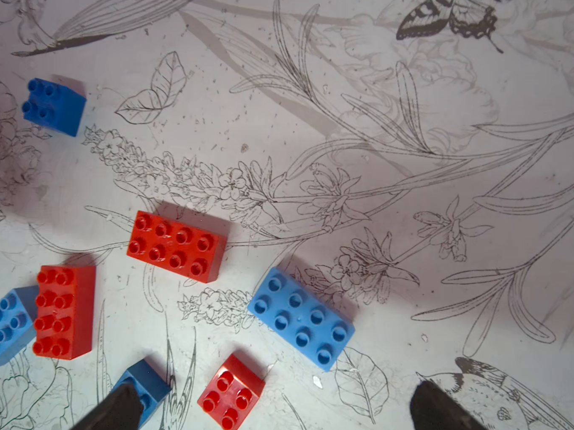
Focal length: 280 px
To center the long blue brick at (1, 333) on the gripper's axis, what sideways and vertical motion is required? left: 21.2 cm, then down: 7.1 cm
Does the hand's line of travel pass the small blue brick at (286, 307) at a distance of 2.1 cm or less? no
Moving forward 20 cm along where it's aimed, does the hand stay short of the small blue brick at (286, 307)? no
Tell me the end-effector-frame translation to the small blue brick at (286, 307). right: 0.6 cm, then down: 3.2 cm, then forward: 8.3 cm
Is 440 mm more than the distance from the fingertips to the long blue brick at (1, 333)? yes
